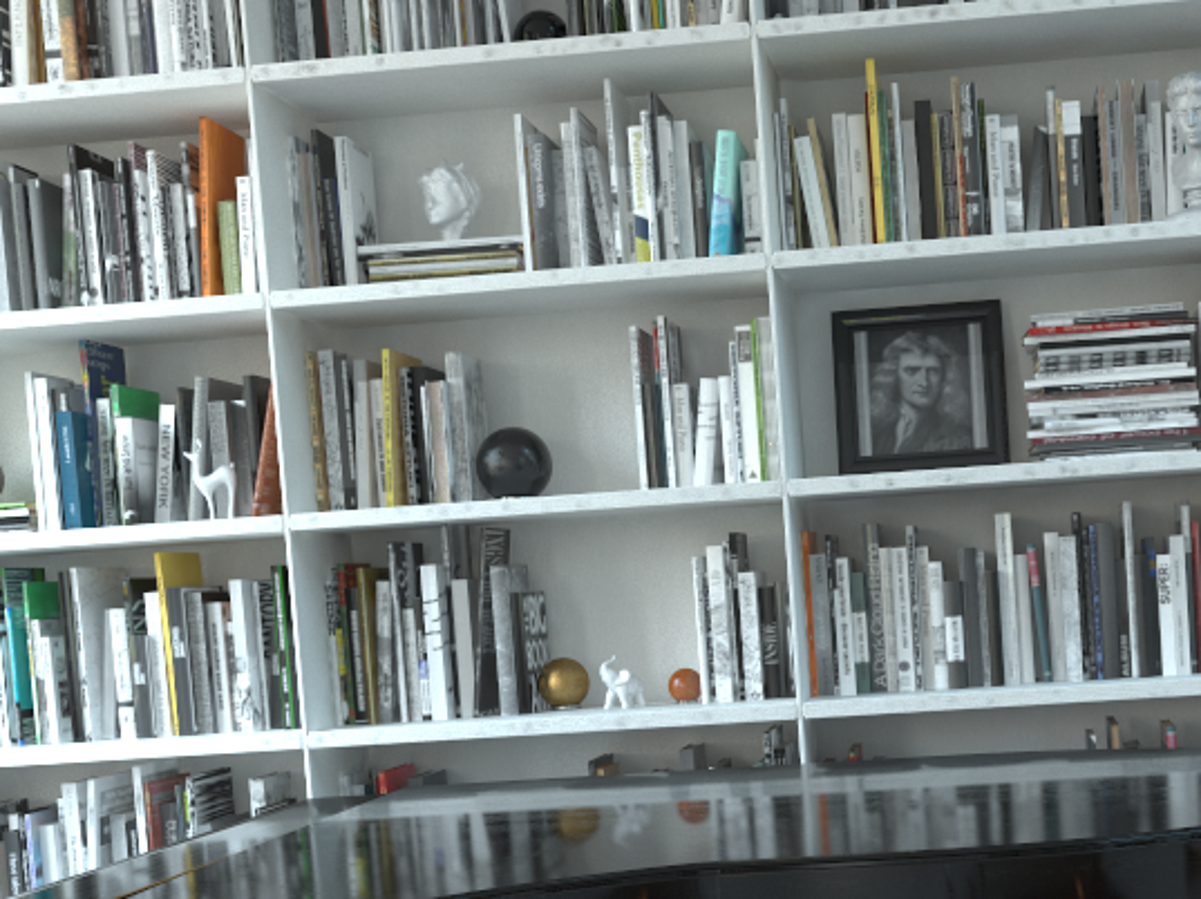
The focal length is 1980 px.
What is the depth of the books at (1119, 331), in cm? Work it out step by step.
Edge pixels: (1025, 334), (1192, 322)
Real size ≈ 28.8 cm
Apparent size = √((1192 − 1025)² + (334 − 322)²) = 167 px
Distance from the camera = focal length × real size ÷ apparent size = 1980 × 28.8 ÷ 167 = 341.5 cm
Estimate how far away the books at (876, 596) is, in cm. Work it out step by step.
Edge pixels: (870, 521), (880, 693)
Real size ≈ 30.0 cm
Apparent size = √((880 − 870)² + (693 − 521)²) = 172 px
Distance from the camera = focal length × real size ÷ apparent size = 1980 × 30.0 ÷ 172 = 345.3 cm
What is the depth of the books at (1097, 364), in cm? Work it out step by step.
Edge pixels: (1037, 367), (1187, 354)
Real size ≈ 25.7 cm
Apparent size = √((1187 − 1037)² + (367 − 354)²) = 151 px
Distance from the camera = focal length × real size ÷ apparent size = 1980 × 25.7 ÷ 151 = 337.0 cm
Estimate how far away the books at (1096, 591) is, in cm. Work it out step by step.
Edge pixels: (1094, 522), (1098, 678)
Real size ≈ 27.0 cm
Apparent size = √((1098 − 1094)² + (678 − 522)²) = 156 px
Distance from the camera = focal length × real size ÷ apparent size = 1980 × 27.0 ÷ 156 = 342.7 cm
